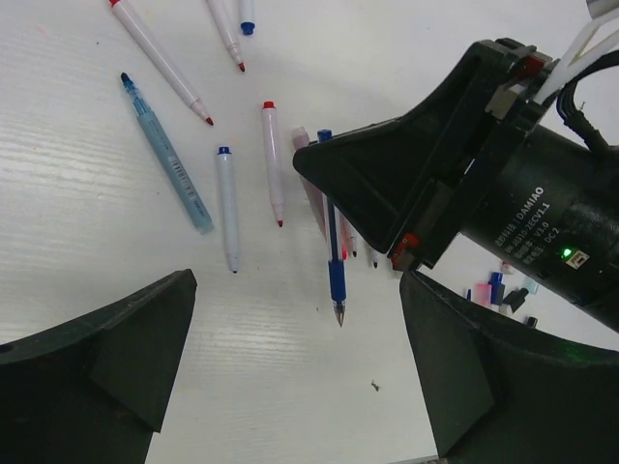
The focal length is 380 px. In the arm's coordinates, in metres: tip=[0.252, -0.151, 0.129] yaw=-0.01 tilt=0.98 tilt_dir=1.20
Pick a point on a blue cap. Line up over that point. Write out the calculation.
Blue cap: pixel (248, 28)
Where the gripper would land: (220, 262)
Error right in the image ≈ 0.016 m
Error up in the image ≈ 0.158 m
Image right, in the arm's axes = (cos(yaw), sin(yaw)) = (cos(-0.01), sin(-0.01)) = (1.000, -0.010)
Image up, in the arm's axes = (-sin(yaw), cos(yaw)) = (0.010, 1.000)
Move = error right × image right + error up × image up = 0.016 × (1.000, -0.010) + 0.158 × (0.010, 1.000) = (0.018, 0.158) m
New position = tip + move = (0.252, -0.151) + (0.018, 0.158) = (0.270, 0.007) m
Length of the move = √(0.018² + 0.158²) = 0.159 m
Lined up before moving (within 0.02 m)? 0.159 ≥ 0.02, so no
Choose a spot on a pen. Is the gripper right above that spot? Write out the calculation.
Pen: pixel (160, 142)
Where the gripper would land: (220, 262)
Error right in the image ≈ -0.040 m
Error up in the image ≈ 0.076 m
Image right, in the arm's axes = (cos(yaw), sin(yaw)) = (cos(-0.01), sin(-0.01)) = (1.000, -0.010)
Image up, in the arm's axes = (-sin(yaw), cos(yaw)) = (0.010, 1.000)
Move = error right × image right + error up × image up = -0.040 × (1.000, -0.010) + 0.076 × (0.010, 1.000) = (-0.039, 0.076) m
New position = tip + move = (0.252, -0.151) + (-0.039, 0.076) = (0.213, -0.075) m
Length of the move = √((-0.039)² + 0.076²) = 0.085 m
Lined up (within 0.02 m)? 0.085 ≥ 0.02, so no
